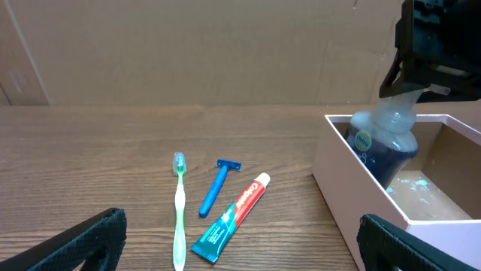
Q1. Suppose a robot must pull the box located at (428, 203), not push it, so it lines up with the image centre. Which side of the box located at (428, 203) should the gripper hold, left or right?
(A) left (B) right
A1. A

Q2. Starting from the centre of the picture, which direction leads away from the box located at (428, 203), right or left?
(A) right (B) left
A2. B

